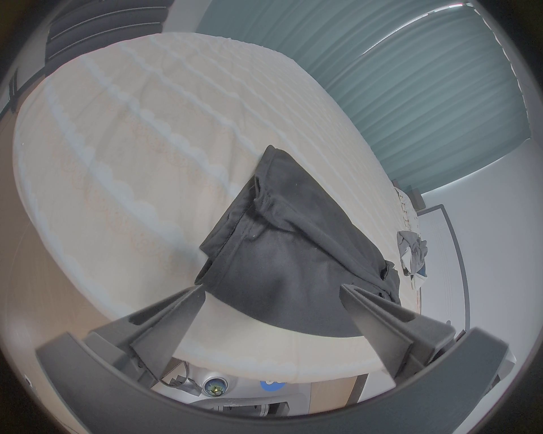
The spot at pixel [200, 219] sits 12 centimeters from the camera.
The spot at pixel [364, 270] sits 24 centimeters from the camera.
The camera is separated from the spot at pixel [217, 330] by 10 centimeters.
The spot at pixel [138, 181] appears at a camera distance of 9 centimeters.
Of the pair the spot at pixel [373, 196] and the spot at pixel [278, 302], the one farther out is the spot at pixel [373, 196].
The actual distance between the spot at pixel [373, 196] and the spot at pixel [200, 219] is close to 60 centimeters.
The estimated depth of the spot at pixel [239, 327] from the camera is 11 centimeters.
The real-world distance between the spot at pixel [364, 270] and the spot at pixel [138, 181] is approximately 35 centimeters.
